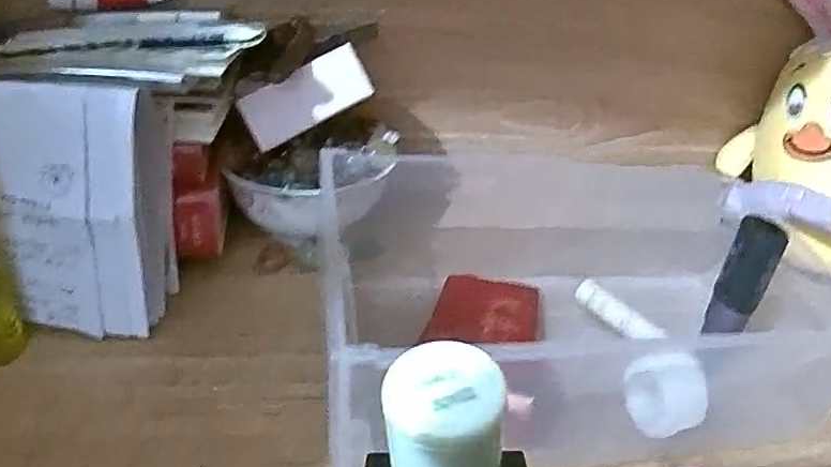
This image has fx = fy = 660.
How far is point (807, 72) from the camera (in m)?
0.402
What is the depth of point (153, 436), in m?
0.266
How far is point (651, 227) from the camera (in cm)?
39.5
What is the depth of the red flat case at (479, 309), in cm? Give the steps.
Physical span: about 5.9 cm
Opposite edges: (433, 308), (542, 312)
Span in pixels = sqrt((542 - 433)^2 + (312 - 308)^2) = 109 px
Depth = focal length * physical span / span in pixels = 660 * 5.9 / 109 = 35.7 cm
